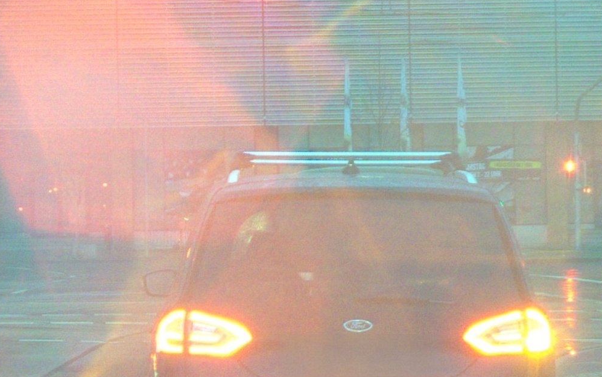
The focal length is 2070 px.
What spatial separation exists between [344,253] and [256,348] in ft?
1.71

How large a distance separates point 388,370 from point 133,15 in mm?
69034

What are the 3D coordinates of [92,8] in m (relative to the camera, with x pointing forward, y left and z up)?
(76.56, 7.64, 6.55)

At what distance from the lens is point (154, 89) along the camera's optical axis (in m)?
76.4

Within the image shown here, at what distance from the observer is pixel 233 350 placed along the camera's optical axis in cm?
829

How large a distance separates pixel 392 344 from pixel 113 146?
71.4m

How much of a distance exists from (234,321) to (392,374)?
67cm

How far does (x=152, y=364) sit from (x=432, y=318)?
1.13 m

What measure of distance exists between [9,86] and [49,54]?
1.90 m

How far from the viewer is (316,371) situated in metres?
8.17

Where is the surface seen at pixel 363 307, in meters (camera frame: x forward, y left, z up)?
(8.27, -0.25, -0.47)

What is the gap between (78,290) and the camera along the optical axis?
8094mm

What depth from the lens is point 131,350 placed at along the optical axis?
328 inches

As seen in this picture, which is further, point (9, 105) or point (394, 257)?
point (9, 105)

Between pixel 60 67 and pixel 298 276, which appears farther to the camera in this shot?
pixel 60 67

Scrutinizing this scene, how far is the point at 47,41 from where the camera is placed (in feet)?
251

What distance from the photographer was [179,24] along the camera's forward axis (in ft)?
251

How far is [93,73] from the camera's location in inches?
3012

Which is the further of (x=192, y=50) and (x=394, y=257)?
(x=192, y=50)

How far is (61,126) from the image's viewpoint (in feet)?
252

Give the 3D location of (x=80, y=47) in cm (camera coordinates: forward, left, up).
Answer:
(7656, 807, 513)
